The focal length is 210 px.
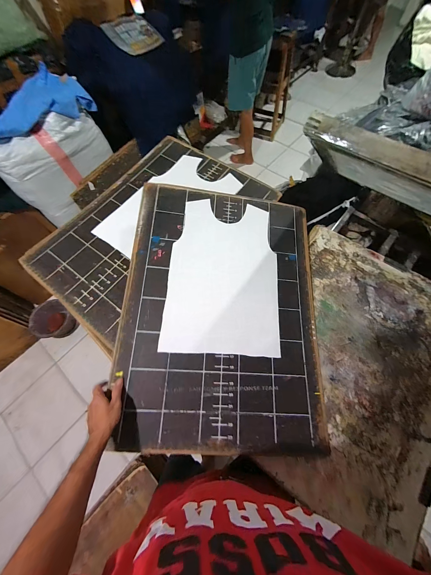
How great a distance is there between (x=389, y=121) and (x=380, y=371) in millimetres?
1370

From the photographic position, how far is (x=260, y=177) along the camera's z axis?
6.556ft

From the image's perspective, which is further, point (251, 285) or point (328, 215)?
point (328, 215)

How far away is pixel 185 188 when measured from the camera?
74.8 centimetres

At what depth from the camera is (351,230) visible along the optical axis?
3.336 feet

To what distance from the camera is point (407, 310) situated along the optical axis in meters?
0.70

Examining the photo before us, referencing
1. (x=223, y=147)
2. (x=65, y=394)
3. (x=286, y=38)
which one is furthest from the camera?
(x=223, y=147)

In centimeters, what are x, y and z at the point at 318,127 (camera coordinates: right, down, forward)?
(20.8, -32.4, 42.8)

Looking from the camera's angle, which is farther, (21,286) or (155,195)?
(21,286)

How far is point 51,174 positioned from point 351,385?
1655mm

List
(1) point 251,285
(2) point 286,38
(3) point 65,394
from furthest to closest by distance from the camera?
(2) point 286,38 > (3) point 65,394 > (1) point 251,285

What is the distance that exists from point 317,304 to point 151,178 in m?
0.81

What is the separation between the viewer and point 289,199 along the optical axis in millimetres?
1434

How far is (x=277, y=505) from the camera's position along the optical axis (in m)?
0.33

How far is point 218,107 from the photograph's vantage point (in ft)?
6.83

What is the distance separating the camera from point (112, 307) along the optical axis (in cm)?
66.1

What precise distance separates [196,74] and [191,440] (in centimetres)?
252.7

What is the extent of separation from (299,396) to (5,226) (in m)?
1.78

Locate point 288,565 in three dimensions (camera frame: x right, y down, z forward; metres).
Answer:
(0.070, 0.267, 0.203)

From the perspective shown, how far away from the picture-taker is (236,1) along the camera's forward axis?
1.20m

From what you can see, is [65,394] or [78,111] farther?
[65,394]

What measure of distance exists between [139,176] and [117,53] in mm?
1188

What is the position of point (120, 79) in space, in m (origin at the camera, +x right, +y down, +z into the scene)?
(-0.650, -1.429, 1.451)
